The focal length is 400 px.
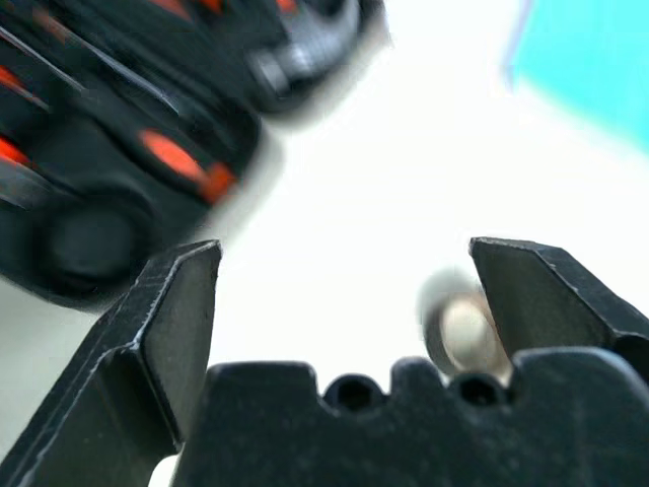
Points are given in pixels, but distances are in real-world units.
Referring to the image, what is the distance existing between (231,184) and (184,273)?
147 millimetres

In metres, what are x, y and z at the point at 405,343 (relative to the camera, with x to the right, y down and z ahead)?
(0.048, 0.056, 0.222)

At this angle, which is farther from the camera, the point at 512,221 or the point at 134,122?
the point at 512,221

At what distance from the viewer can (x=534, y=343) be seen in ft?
0.258

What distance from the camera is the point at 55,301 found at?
0.567 ft

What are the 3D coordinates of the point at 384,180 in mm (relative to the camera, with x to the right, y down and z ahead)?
(43, -42, 262)

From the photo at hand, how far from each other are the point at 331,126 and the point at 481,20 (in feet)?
0.657

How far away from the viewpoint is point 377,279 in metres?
0.233

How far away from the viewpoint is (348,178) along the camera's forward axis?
0.254 metres

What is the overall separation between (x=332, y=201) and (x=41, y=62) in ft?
0.561

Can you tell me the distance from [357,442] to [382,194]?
0.732 ft

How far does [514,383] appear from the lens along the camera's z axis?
51 millimetres

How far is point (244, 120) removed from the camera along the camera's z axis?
0.741 ft

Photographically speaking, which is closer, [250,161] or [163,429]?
[163,429]

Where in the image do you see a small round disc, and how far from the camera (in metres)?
[461, 330], 0.234 metres

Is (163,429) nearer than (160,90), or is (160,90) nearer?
(163,429)

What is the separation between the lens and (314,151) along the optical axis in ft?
0.835

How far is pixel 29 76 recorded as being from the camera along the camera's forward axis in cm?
19.8
